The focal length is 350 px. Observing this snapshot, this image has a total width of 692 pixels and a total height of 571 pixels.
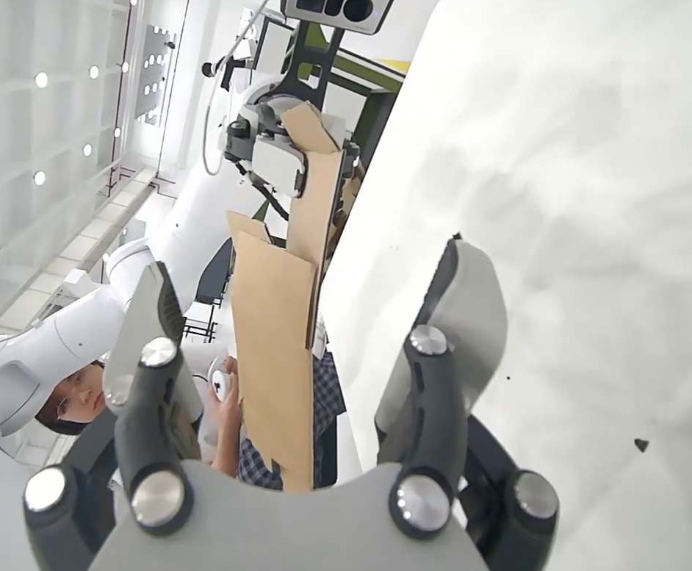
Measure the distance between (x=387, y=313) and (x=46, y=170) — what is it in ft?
20.82

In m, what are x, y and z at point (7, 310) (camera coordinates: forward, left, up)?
(4.274, 4.716, -0.385)

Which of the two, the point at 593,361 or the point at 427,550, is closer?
the point at 427,550

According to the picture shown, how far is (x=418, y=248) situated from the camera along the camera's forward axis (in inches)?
17.82

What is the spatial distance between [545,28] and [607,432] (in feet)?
1.11

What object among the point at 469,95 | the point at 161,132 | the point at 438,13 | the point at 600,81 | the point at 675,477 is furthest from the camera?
the point at 161,132

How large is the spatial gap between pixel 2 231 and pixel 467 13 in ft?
19.84

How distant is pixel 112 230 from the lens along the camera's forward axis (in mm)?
5509

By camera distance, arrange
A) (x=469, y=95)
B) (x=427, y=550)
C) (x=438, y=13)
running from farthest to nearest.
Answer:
(x=438, y=13), (x=469, y=95), (x=427, y=550)

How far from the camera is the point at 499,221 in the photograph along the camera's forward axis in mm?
337

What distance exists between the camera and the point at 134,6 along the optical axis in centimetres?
496.4

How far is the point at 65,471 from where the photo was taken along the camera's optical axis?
0.207ft

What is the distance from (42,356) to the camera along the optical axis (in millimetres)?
429

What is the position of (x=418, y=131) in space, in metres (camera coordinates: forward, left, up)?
(0.494, -0.102, 0.220)

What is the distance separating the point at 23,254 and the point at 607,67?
6.51 metres

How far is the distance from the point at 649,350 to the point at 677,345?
0.048 feet

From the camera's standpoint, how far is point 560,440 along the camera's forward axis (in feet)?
0.83

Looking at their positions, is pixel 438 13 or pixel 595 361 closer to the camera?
pixel 595 361

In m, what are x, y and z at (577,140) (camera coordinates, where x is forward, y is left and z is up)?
(0.273, -0.180, 0.112)

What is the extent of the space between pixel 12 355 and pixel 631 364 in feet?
2.16

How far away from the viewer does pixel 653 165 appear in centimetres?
22.2

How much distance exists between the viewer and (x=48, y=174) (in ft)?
15.11

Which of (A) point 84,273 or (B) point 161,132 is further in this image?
(B) point 161,132
